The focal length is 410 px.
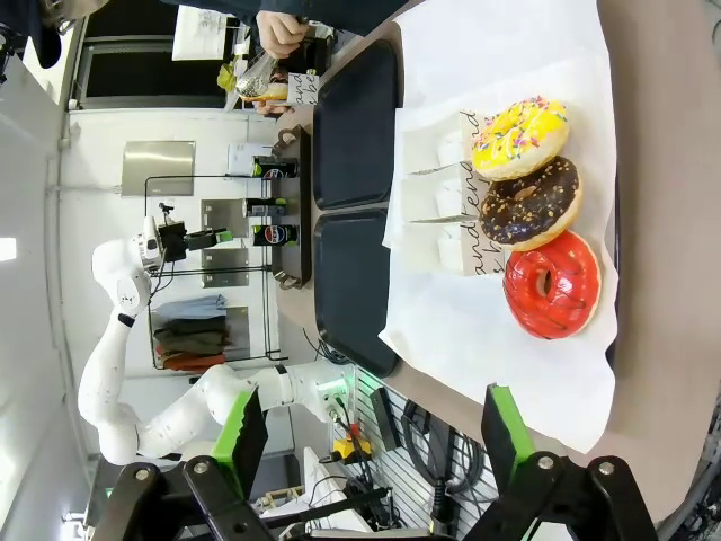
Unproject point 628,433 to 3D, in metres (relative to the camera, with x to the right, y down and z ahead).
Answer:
(0.220, 0.128, 0.269)

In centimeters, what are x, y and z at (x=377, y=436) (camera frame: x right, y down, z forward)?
(4.3, 40.4, 99.0)

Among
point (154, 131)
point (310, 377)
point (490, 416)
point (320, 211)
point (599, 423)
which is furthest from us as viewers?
point (154, 131)

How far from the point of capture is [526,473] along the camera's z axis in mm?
83

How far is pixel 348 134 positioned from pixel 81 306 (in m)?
3.64

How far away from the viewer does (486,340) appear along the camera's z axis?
41.1cm

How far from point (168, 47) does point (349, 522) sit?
418.6 cm

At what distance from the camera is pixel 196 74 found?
11.272 feet

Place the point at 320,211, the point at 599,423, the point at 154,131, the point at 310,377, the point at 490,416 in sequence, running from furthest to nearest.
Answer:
1. the point at 154,131
2. the point at 310,377
3. the point at 320,211
4. the point at 599,423
5. the point at 490,416

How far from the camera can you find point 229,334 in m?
3.77

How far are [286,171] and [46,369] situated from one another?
327.5 cm

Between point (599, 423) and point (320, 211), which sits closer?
point (599, 423)

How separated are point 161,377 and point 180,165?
2.03 metres

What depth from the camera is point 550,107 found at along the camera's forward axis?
0.918ft

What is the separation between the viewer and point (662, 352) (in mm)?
246

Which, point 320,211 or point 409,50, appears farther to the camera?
point 320,211

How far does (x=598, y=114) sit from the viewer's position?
0.26 m

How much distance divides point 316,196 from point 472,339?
55.2cm

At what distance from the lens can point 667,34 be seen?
8.11 inches

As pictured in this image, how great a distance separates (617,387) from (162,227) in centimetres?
89.4

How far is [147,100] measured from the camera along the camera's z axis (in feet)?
10.76

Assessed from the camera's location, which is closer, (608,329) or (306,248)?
(608,329)

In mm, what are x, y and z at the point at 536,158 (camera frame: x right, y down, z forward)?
(131, -90, 277)
